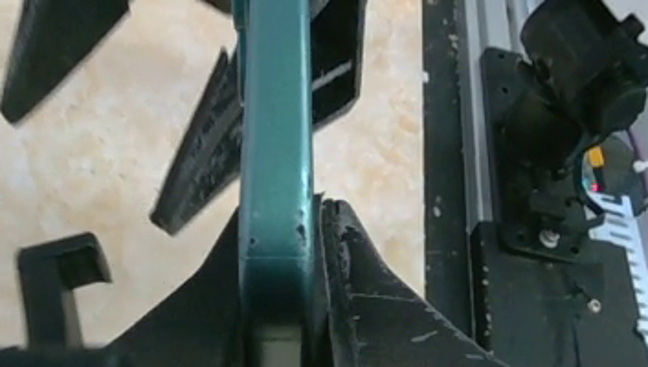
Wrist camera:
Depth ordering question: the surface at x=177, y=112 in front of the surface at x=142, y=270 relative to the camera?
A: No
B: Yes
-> A
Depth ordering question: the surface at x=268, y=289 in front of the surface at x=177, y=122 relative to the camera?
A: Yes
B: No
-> A
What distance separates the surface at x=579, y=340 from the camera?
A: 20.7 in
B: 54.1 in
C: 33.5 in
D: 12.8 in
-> A
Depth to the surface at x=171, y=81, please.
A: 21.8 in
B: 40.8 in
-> A
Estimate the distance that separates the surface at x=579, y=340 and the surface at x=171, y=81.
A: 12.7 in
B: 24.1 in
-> A
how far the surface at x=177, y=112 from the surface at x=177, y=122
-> 0.3 in
